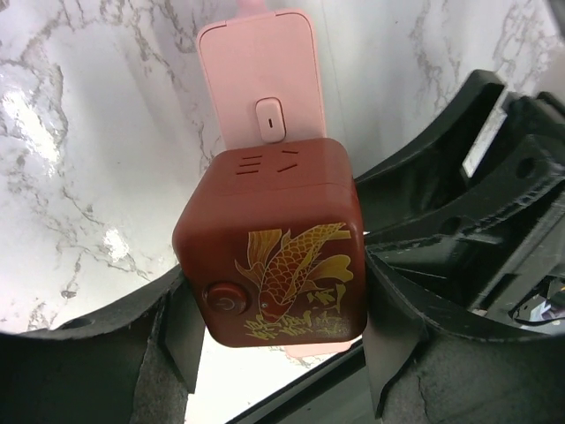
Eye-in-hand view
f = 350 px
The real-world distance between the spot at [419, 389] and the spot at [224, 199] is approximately 0.072 m.
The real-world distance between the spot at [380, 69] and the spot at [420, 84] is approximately 0.035 m.
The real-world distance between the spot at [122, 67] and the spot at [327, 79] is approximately 0.102 m.
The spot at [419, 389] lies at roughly 0.074 m from the camera.
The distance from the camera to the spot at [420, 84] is 0.218 m.
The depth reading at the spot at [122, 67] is 0.146 m.
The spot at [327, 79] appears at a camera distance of 0.189 m.
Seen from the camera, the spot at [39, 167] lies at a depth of 0.148 m.
